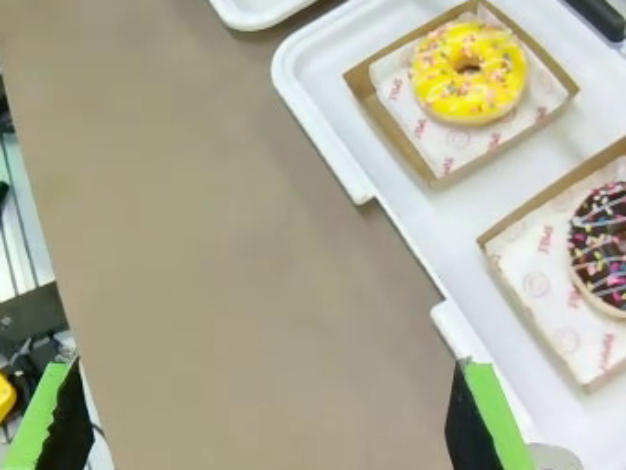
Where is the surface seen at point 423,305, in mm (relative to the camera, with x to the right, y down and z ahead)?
(78, 50, 467)

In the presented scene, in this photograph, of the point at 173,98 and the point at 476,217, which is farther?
the point at 173,98

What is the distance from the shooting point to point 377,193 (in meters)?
0.494

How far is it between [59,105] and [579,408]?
562 mm

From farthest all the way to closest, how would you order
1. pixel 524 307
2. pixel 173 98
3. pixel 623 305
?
pixel 173 98, pixel 524 307, pixel 623 305

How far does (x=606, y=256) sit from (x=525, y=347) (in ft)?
0.268

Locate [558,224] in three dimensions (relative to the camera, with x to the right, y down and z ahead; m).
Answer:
(0.176, -0.005, 0.456)

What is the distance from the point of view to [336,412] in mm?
449

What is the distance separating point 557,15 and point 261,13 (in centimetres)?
27.4

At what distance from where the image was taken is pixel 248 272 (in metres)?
0.513

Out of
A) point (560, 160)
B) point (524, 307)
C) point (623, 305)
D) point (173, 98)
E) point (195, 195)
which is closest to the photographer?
point (623, 305)

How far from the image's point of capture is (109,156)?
0.602 m

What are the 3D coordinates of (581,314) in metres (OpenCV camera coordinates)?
(0.184, 0.056, 0.432)

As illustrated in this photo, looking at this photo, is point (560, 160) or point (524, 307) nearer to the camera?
point (524, 307)

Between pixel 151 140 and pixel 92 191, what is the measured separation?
0.073 m

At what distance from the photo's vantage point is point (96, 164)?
0.602 m

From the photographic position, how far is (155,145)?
0.592m

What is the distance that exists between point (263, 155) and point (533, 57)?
23.8 centimetres

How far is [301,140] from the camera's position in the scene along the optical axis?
0.553m

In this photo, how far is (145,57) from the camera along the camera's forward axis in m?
0.645

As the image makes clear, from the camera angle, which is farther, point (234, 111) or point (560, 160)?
point (234, 111)

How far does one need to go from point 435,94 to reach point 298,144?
0.122 m

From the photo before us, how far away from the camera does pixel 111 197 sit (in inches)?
22.79
